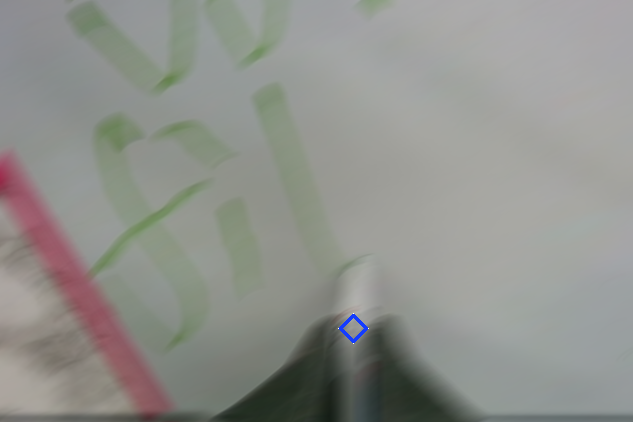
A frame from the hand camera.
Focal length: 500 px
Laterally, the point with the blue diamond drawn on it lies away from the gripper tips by 0.1 centimeters left.
